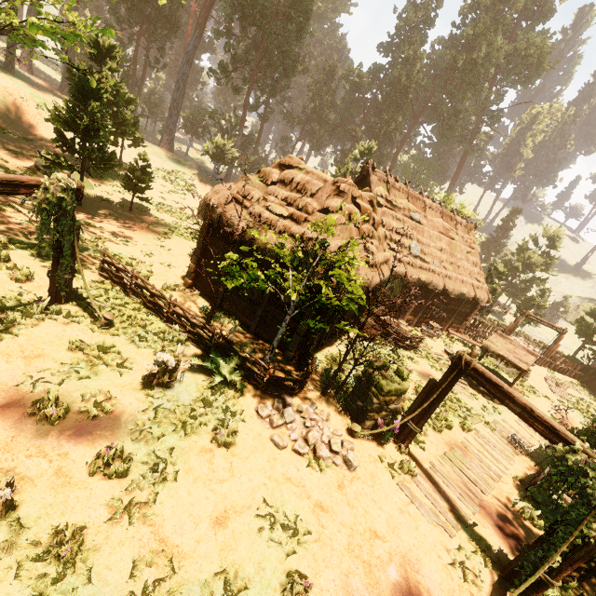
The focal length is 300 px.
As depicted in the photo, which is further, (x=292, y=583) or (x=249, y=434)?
(x=249, y=434)

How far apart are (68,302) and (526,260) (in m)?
47.9

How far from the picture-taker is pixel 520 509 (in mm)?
8727

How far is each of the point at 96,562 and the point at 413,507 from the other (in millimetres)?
6743

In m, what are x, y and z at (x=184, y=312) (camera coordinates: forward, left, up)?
(9.50, 3.61, -0.46)

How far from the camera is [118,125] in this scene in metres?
21.7

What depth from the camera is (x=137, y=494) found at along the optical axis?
5.26 meters

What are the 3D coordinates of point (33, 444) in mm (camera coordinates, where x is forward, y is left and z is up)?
(5355, 4745, -2636)

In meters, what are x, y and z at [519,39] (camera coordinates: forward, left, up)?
(50.12, -37.20, 43.47)

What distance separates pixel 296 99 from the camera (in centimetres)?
6719

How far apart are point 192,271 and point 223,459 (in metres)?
8.18

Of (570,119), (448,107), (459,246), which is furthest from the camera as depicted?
(570,119)

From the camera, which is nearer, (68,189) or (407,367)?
(68,189)

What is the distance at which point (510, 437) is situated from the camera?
1252 cm

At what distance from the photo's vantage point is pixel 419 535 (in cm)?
679

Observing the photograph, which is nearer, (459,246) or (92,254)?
(92,254)

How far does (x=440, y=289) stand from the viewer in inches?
744

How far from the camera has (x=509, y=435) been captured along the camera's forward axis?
12633 mm

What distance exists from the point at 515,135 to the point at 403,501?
3719 inches

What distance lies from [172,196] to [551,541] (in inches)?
1158

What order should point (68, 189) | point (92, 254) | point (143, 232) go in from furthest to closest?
point (143, 232) → point (92, 254) → point (68, 189)

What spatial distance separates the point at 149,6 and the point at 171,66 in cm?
2738

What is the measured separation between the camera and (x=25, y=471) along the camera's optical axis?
4957 mm
